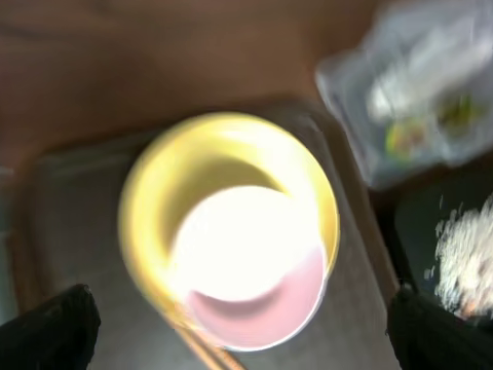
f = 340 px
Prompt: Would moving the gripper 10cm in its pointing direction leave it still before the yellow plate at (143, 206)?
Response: yes

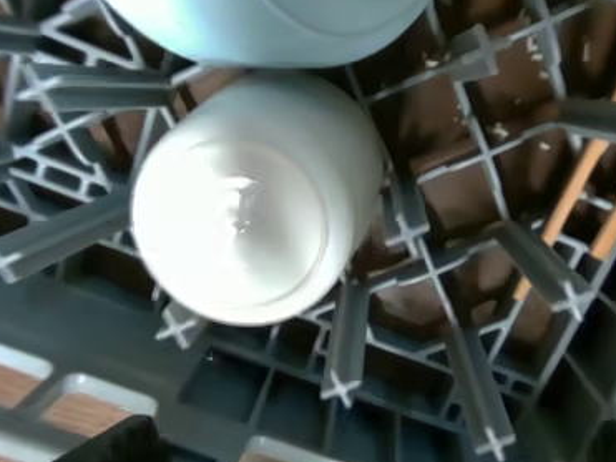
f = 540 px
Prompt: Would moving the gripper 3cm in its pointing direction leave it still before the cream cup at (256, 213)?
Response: yes

